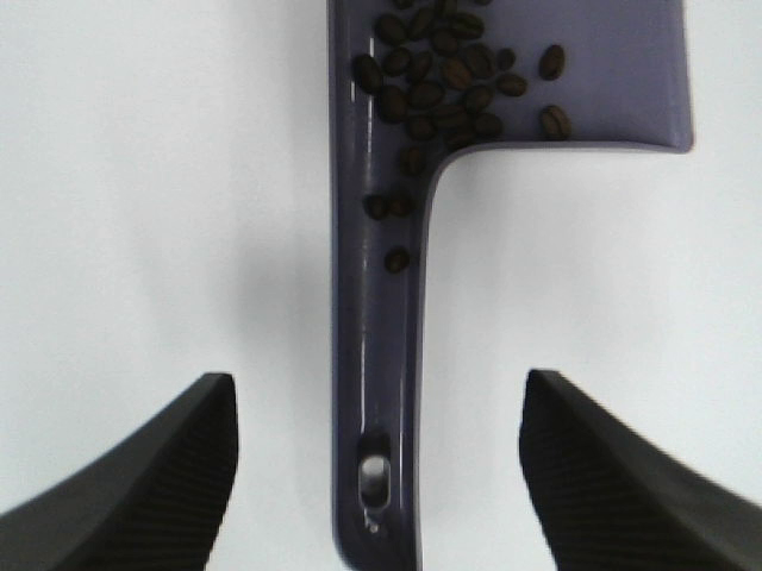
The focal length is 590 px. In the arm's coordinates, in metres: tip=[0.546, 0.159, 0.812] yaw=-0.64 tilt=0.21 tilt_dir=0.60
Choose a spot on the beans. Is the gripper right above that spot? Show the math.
Beans: pixel (454, 71)
Spot straight below the gripper: (356, 309)
Error right in the picture ≈ 0.030 m
Error up in the picture ≈ 0.080 m
Picture right, in the arm's axes = (cos(yaw), sin(yaw)) = (cos(-0.64), sin(-0.64)) = (0.802, -0.597)
Picture up, in the arm's axes = (-sin(yaw), cos(yaw)) = (0.597, 0.802)
Move = error right * picture right + error up * picture up = 0.030 * (0.802, -0.597) + 0.080 * (0.597, 0.802) = (0.072, 0.046) m
New position = tip + move = (0.546, 0.159) + (0.072, 0.046) = (0.618, 0.205) m
Distance to move = sqrt(0.072^2 + 0.046^2) = 0.085 m
Lined up (within 0.02 m)? 0.085 >= 0.02, so no
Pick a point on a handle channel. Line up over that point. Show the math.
Handle channel: pixel (375, 358)
Spot straight below the gripper: (356, 309)
Error right in the picture ≈ 0.007 m
Error up in the picture ≈ -0.018 m
Picture right, in the arm's axes = (cos(yaw), sin(yaw)) = (cos(-0.64), sin(-0.64)) = (0.802, -0.597)
Picture up, in the arm's axes = (-sin(yaw), cos(yaw)) = (0.597, 0.802)
Move = error right * picture right + error up * picture up = 0.007 * (0.802, -0.597) + (-0.018) * (0.597, 0.802) = (-0.005, -0.019) m
New position = tip + move = (0.546, 0.159) + (-0.005, -0.019) = (0.541, 0.140) m
Distance to move = sqrt((-0.005)^2 + (-0.019)^2) = 0.01965 m
Already lined up (within 0.02 m)? 0.01965 < 0.02, so yes
